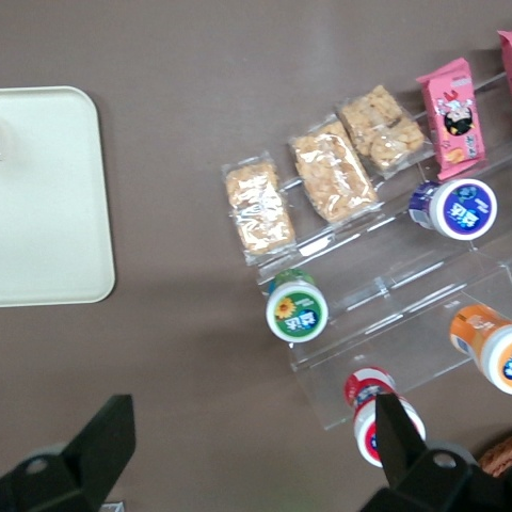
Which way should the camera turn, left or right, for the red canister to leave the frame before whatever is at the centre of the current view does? Left
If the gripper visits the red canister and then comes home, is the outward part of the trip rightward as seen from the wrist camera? Yes
